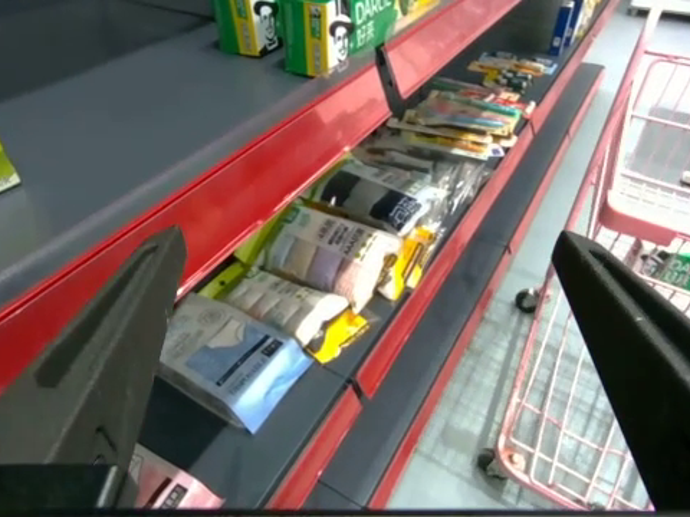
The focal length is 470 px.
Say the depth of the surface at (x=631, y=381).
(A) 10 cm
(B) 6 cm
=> (A) 10 cm
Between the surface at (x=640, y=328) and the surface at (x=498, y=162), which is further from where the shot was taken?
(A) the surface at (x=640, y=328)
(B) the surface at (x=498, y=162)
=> (B) the surface at (x=498, y=162)
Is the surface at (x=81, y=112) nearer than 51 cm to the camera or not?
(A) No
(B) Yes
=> (B) Yes
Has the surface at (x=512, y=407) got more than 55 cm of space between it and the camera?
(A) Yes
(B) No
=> (A) Yes
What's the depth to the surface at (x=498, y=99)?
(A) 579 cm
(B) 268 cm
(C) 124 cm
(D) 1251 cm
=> (C) 124 cm
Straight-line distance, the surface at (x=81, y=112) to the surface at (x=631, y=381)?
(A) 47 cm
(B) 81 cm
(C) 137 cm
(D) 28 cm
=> (D) 28 cm
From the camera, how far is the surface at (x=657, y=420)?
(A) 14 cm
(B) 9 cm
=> (B) 9 cm
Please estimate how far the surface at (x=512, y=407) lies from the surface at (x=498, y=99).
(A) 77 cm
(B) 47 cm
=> (A) 77 cm
